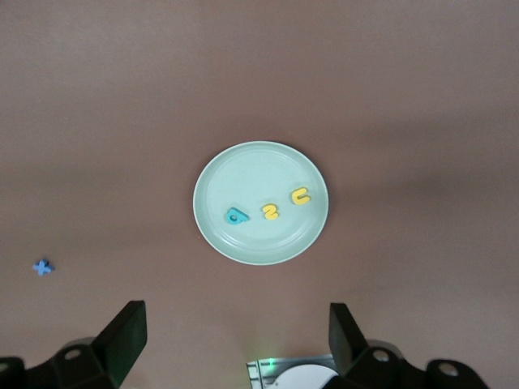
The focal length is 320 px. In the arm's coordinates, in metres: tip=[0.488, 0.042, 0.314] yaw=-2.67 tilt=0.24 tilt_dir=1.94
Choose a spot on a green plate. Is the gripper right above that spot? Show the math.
Green plate: pixel (243, 174)
Spot straight below the gripper: (256, 162)
Error right in the image ≈ -0.020 m
Error up in the image ≈ -0.019 m
Image right, in the arm's axes = (cos(yaw), sin(yaw)) = (cos(-2.67), sin(-2.67)) = (-0.891, -0.454)
Image up, in the arm's axes = (-sin(yaw), cos(yaw)) = (0.454, -0.891)
Move = error right × image right + error up × image up = -0.020 × (-0.891, -0.454) + (-0.019) × (0.454, -0.891) = (0.009, 0.026) m
New position = tip + move = (0.488, 0.042) + (0.009, 0.026) = (0.497, 0.068) m
Length of the move = √(0.009² + 0.026²) = 0.028 m
Lined up (within 0.02 m)? 0.028 ≥ 0.02, so no
